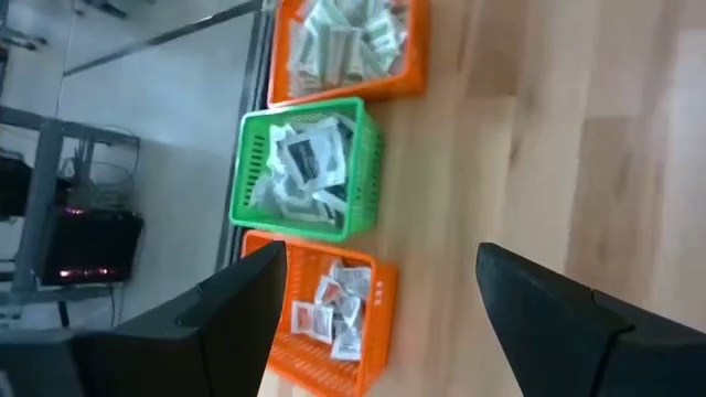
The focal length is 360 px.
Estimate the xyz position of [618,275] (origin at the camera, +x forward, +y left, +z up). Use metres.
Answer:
(0.212, -0.158, -0.044)

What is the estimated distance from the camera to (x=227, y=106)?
2.033 m

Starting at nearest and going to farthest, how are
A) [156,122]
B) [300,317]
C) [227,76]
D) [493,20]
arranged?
[493,20] < [300,317] < [227,76] < [156,122]

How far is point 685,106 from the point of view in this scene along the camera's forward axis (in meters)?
0.203

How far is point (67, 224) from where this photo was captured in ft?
6.840

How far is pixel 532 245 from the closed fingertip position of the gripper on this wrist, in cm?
17.4

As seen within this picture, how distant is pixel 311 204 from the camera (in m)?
0.327

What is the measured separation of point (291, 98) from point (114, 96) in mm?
3445

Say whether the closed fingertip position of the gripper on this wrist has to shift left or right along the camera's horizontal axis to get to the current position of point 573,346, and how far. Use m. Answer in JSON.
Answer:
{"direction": "right", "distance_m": 0.031}

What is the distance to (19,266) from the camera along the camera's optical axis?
1.973 meters

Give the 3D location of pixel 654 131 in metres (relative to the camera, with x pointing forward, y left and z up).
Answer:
(0.210, -0.178, 0.042)

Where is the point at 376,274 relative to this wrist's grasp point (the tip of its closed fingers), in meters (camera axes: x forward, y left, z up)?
(0.147, -0.005, -0.033)

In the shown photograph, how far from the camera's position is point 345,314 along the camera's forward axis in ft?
1.008

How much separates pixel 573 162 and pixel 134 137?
3122 mm

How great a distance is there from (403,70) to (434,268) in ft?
0.501

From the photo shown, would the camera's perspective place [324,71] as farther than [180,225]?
No

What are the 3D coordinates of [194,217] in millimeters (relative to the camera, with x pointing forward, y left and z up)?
(2103, 948, -95)

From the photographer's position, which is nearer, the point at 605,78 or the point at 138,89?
the point at 605,78

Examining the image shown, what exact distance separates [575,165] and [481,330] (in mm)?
130

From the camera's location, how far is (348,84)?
1.024 ft

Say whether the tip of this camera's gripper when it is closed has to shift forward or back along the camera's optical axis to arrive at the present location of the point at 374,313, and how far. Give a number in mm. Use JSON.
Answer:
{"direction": "forward", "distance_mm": 154}

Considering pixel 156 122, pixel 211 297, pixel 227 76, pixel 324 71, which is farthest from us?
pixel 156 122

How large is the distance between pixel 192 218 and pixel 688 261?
2.242 m

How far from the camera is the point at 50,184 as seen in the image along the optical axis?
211.7cm

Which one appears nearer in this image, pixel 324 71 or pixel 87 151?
pixel 324 71

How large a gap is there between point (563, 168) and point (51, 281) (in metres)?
2.658

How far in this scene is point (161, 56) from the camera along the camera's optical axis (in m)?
2.633
